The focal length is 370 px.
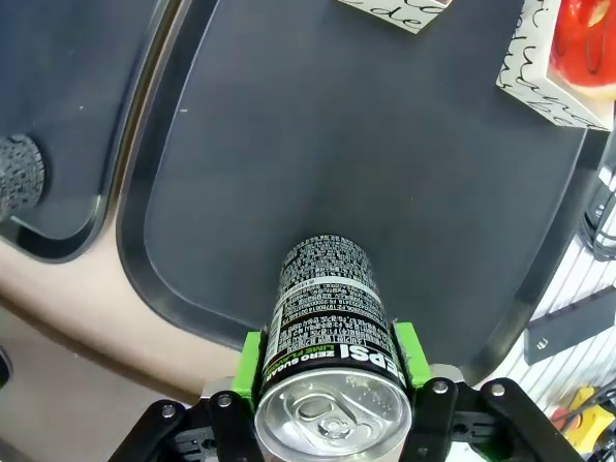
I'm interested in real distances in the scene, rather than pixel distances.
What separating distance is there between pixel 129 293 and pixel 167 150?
10.0cm

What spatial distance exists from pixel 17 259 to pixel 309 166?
23.2 cm

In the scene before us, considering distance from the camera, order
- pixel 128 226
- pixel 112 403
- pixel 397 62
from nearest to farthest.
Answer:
pixel 397 62
pixel 128 226
pixel 112 403

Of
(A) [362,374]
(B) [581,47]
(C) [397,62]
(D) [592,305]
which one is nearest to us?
(A) [362,374]

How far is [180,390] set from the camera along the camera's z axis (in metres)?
0.25

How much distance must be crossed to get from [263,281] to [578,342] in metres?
0.43

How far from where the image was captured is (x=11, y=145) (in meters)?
0.17

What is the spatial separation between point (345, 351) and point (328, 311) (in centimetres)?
2.2

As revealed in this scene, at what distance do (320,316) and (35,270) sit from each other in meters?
0.23

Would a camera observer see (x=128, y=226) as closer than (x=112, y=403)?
Yes

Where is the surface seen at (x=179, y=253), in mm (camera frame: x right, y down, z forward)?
(-77, 14, 217)

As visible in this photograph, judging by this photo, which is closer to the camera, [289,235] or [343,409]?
[343,409]

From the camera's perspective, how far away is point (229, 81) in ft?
0.62

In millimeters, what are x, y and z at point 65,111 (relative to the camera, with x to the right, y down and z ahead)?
(-152, -75, 192)

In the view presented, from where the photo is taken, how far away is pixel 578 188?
0.20m

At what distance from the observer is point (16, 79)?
0.605ft

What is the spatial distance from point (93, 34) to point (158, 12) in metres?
0.04

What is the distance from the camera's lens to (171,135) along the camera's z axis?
0.20m

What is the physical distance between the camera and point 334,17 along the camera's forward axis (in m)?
0.18

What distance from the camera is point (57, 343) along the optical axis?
242mm

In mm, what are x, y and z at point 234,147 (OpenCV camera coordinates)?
(-40, -46, 199)

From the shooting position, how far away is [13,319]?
0.785ft

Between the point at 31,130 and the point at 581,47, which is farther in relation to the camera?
the point at 31,130
